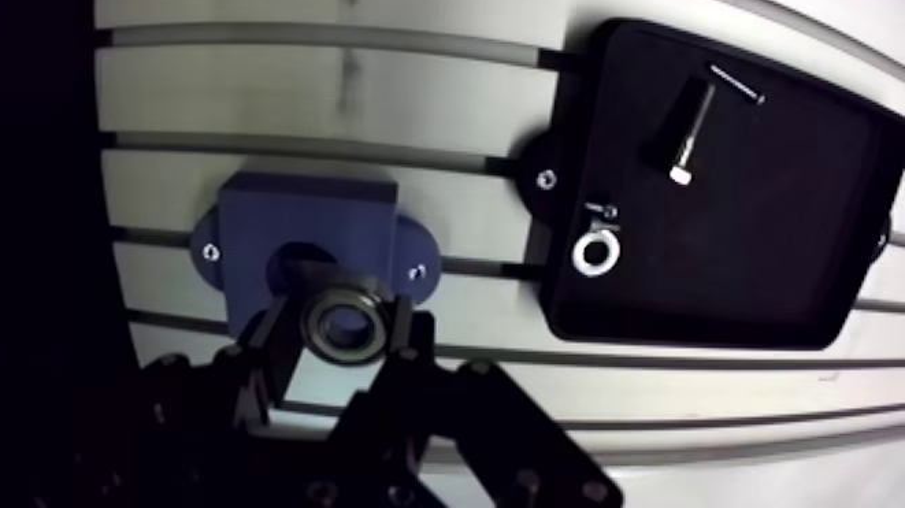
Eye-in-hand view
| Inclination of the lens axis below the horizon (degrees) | 64 |
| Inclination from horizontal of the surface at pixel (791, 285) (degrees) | 1 |
